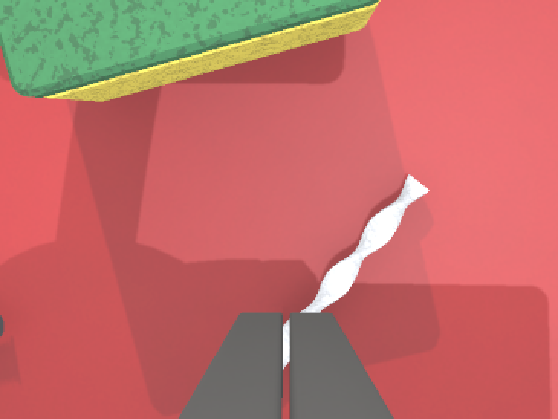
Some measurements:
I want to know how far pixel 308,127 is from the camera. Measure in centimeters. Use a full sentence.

From the lens, pixel 308,127 is about 12.5 cm away.

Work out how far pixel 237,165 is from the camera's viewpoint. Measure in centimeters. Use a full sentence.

The z-distance from the camera to pixel 237,165 is 12.6 cm.

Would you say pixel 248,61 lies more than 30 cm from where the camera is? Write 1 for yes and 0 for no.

0

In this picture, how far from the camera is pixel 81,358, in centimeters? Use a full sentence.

The depth of pixel 81,358 is 13.3 cm.

